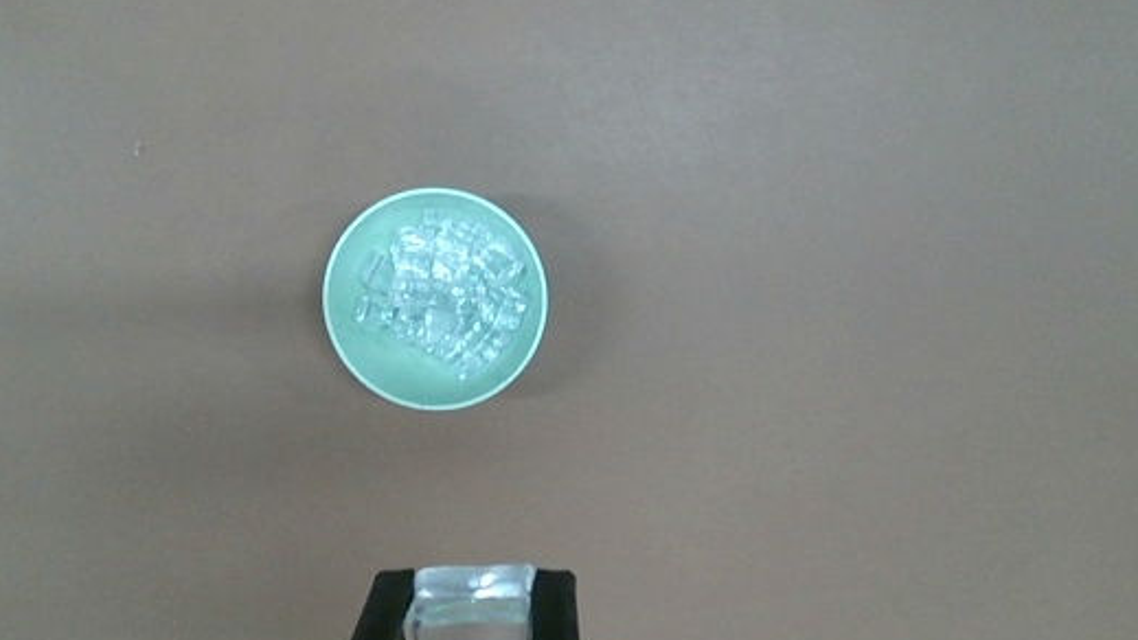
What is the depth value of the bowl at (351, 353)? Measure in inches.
Its depth is about 20.7 inches.
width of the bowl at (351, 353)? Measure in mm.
Around 136 millimetres across.
